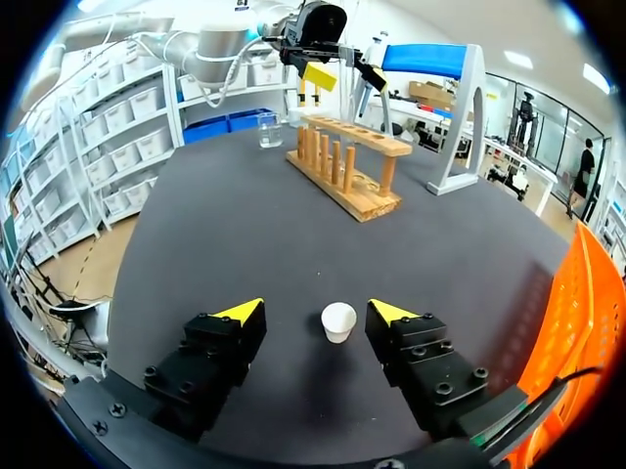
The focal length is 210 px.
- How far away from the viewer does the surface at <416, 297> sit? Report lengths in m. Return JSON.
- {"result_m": 0.153}
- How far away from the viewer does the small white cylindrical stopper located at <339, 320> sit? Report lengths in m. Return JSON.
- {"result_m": 0.115}
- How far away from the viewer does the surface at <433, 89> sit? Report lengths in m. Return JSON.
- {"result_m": 2.438}
